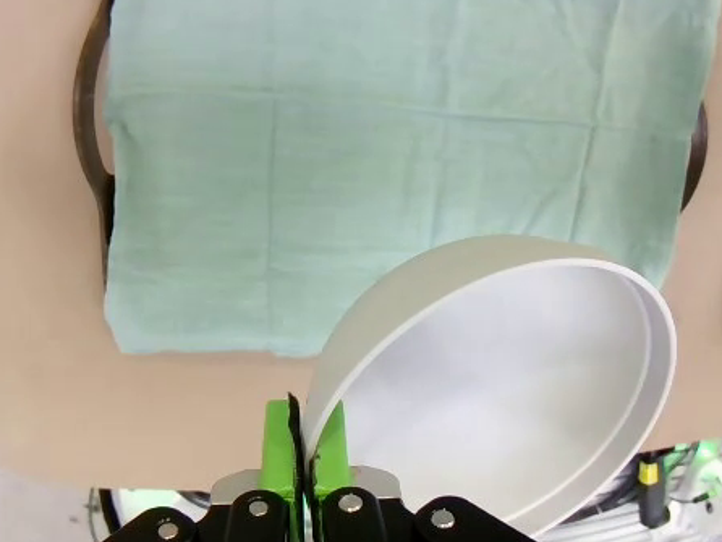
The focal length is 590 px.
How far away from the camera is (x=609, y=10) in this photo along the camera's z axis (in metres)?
0.356

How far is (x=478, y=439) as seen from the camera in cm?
18.8

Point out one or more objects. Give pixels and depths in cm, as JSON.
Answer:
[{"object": "green mat", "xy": [394, 101], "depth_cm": 35.3}]

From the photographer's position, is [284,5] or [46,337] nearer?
[284,5]

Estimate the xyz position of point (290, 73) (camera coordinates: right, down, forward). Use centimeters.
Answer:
(-4.1, -11.7, 33.4)

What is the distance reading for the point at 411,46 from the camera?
1.121 ft

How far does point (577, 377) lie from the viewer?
0.588 feet

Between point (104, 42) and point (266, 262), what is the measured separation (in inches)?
6.66

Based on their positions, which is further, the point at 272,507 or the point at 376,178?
the point at 376,178

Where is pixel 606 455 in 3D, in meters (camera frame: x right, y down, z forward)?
(0.084, 0.063, 0.182)

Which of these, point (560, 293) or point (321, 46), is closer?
point (560, 293)

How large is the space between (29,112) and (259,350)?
21.7 centimetres

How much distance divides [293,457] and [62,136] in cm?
28.4

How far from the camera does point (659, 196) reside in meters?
0.424

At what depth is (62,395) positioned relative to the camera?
1.265ft

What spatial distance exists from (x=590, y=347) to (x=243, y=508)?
0.118m

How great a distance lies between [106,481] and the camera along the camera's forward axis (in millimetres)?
422

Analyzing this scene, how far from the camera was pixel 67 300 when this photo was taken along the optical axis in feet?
1.183
